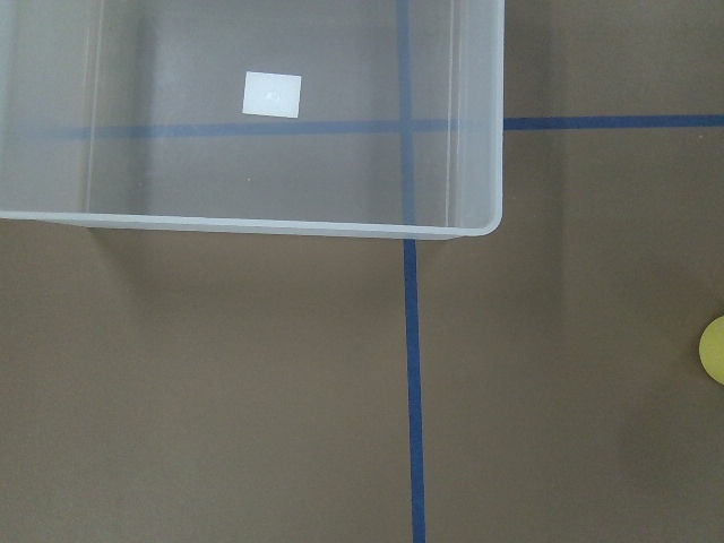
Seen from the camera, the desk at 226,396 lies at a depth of 41.6 cm.
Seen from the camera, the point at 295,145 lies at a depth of 42.5 cm.
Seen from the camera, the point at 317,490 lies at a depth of 41.3 cm.
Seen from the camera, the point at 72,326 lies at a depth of 41.7 cm.
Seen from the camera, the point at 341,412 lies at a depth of 41.6 cm.
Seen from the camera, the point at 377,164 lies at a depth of 42.5 cm.
